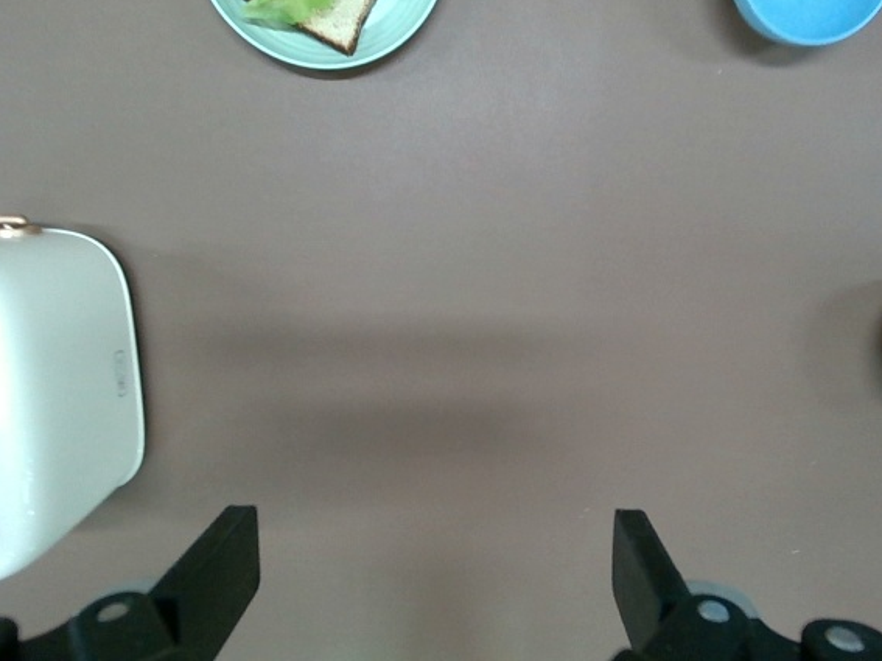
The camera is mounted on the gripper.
tip-to-green plate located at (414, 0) offset - 41 mm left, 272 mm up, 350 mm forward
L/R of the toaster w.r.t. gripper - Left
TCP advance needed to reach the toaster - 243 mm
